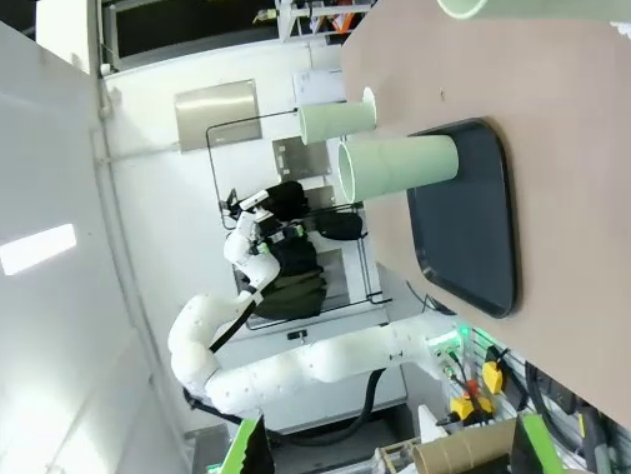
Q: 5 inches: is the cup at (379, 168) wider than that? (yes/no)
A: No
